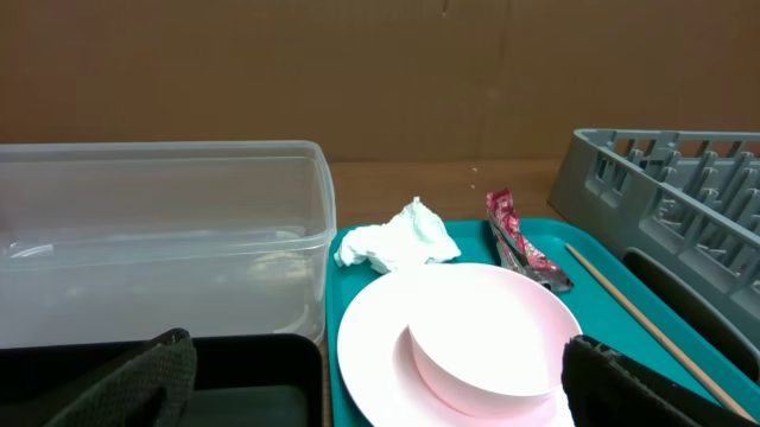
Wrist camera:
If the large teal serving tray near (608, 324) were slid straight up to the top edge of the photo, would it still be in the left half?
Answer:
no
Pulling the large teal serving tray near (608, 324) toward the side edge of the photo it's closest to: right or left?
Answer:
right
